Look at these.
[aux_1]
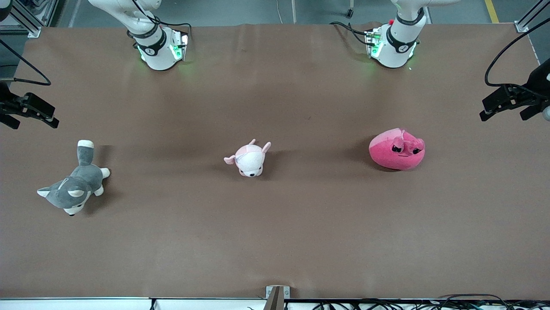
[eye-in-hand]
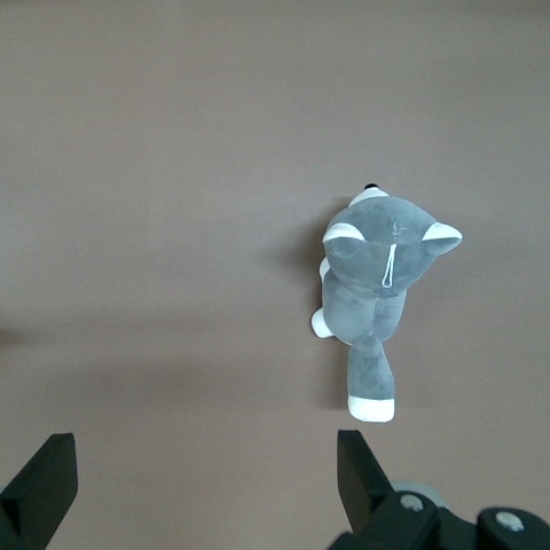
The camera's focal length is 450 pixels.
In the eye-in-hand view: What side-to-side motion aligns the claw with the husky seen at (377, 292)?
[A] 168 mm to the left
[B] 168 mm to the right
[B]
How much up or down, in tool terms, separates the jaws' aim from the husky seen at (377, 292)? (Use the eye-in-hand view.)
5 mm up.
